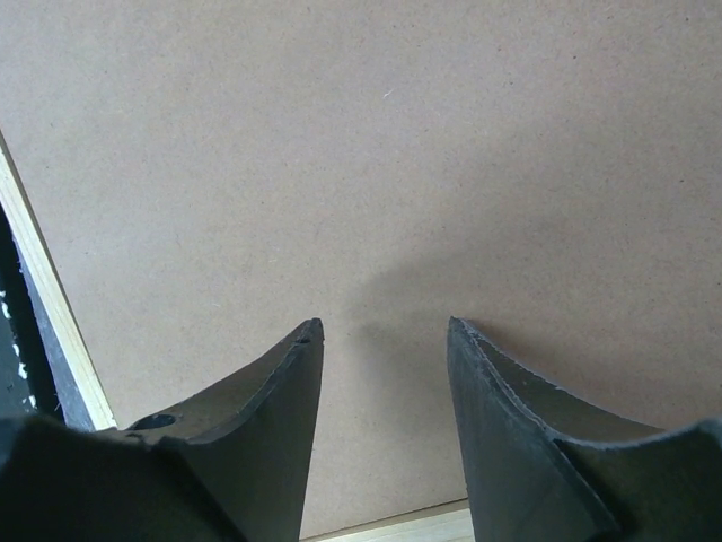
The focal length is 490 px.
what depth is the spot at pixel (x=605, y=82) at
Reply in plain English. Answer: 12.7 cm, roughly.
Using depth, how far is the spot at pixel (x=388, y=207) from the spot at pixel (x=608, y=288)? Reply in plain English. Answer: 7.1 cm or so.
Does the spot at pixel (x=89, y=280) lie beyond 9.5 cm of the camera? Answer: Yes
If I'm looking through this camera, how far away is the spot at pixel (x=99, y=184)? Reply in plain English. Answer: It's roughly 21.1 cm from the lens.
From where the camera stands, is the spot at pixel (x=416, y=455) or the spot at pixel (x=608, y=288) closer? Reply in plain English. Answer: The nearer one is the spot at pixel (x=608, y=288).
Which is the more distant of the spot at pixel (x=388, y=207) and the spot at pixel (x=44, y=216)? Reply in plain English. Answer: The spot at pixel (x=44, y=216), by depth.
